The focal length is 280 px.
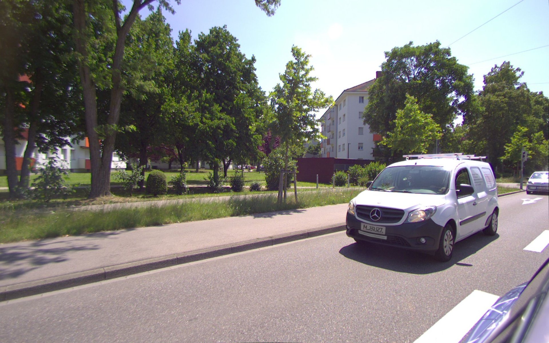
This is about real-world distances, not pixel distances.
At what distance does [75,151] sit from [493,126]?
184ft

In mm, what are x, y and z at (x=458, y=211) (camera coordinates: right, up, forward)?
(3290, -734, 4968)

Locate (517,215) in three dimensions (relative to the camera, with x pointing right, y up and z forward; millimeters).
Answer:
(8246, -1517, 9500)

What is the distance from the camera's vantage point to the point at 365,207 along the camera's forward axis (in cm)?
532

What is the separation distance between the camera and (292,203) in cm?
987

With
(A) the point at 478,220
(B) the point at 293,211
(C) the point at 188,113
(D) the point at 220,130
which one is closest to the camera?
(A) the point at 478,220

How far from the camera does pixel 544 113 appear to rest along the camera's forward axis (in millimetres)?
49452

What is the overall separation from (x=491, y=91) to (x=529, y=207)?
124ft

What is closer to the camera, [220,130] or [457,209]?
[457,209]

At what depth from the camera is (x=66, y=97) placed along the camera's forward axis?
13.4 metres

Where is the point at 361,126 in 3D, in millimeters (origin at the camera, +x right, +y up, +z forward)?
(15997, 7009, 49863)

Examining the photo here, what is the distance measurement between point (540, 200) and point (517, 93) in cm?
3474

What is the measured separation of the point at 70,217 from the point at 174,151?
24.4 m

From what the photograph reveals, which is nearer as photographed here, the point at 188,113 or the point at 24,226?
the point at 24,226

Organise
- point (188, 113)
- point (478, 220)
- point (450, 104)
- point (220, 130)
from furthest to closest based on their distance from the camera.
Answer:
point (450, 104) → point (220, 130) → point (188, 113) → point (478, 220)

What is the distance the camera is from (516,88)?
45304 millimetres

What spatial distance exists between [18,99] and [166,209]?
1264 cm

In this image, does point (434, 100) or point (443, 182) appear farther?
point (434, 100)

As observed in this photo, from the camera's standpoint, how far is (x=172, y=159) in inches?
1181

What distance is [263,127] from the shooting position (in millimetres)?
10781

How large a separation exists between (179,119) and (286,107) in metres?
6.72

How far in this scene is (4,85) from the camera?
10889 millimetres

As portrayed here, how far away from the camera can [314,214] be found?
27.7 feet
